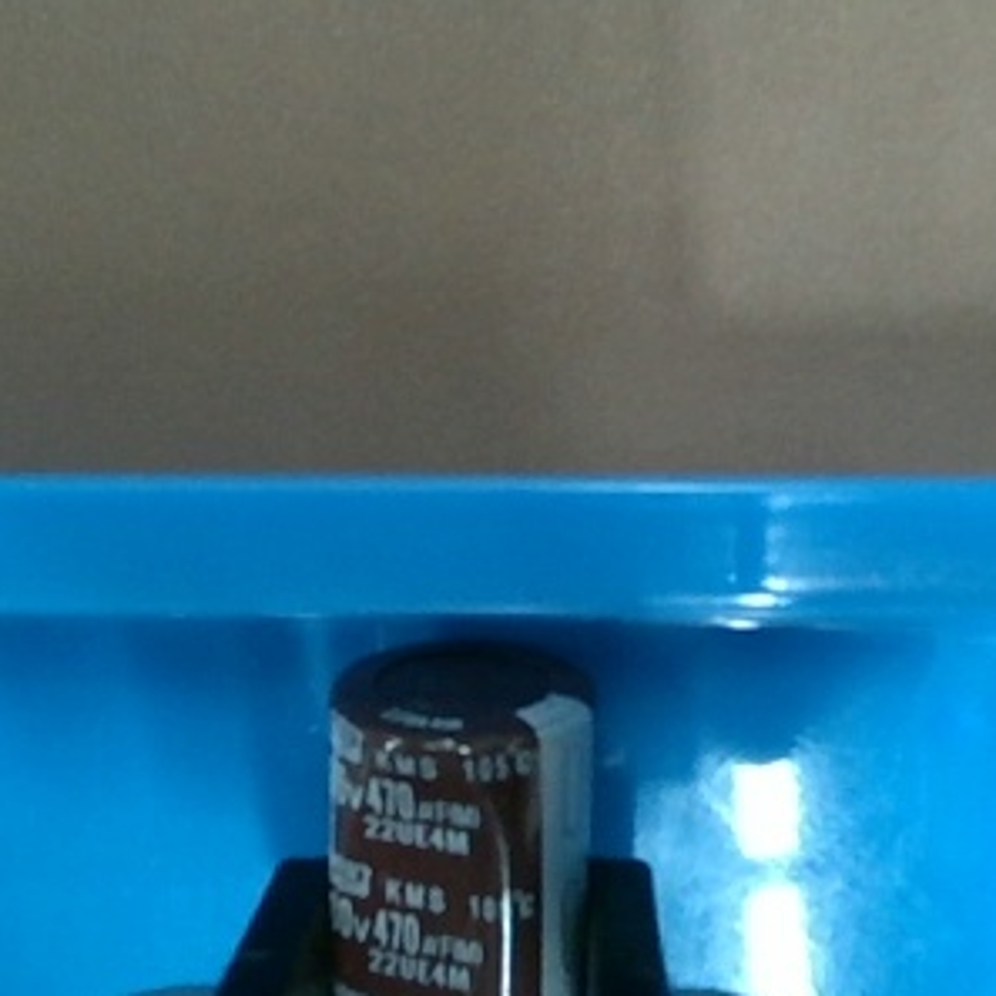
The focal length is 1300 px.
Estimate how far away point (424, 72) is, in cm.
14.5
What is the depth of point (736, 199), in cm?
14.7
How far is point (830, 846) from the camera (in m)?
0.163
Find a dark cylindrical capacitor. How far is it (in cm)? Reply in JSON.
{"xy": [451, 920], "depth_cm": 13.6}
